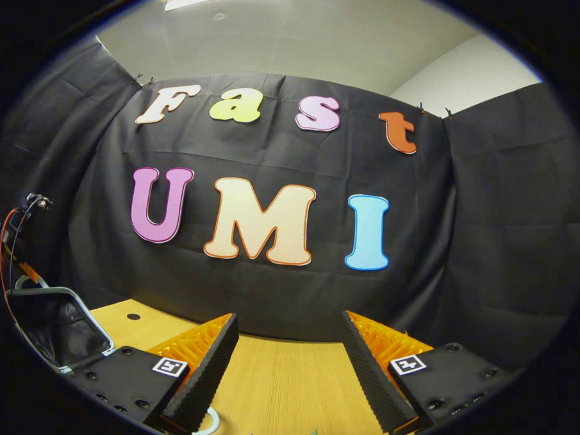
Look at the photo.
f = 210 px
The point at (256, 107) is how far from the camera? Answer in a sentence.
From the viewpoint of this photo, the point at (256, 107) is 37.4 centimetres away.
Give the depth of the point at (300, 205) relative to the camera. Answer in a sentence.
The point at (300, 205) sits 34.0 centimetres from the camera.
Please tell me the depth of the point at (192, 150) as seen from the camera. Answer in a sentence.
Measured from the camera, the point at (192, 150) is 34.1 centimetres away.
